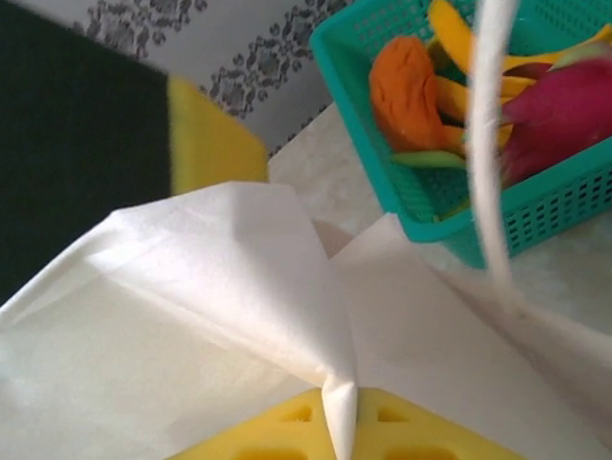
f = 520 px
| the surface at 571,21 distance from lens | 48.1 cm |
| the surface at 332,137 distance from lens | 60.8 cm |
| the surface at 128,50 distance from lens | 56.1 cm |
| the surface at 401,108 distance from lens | 44.7 cm |
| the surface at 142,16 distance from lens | 55.2 cm |
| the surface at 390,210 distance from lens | 34.6 cm |
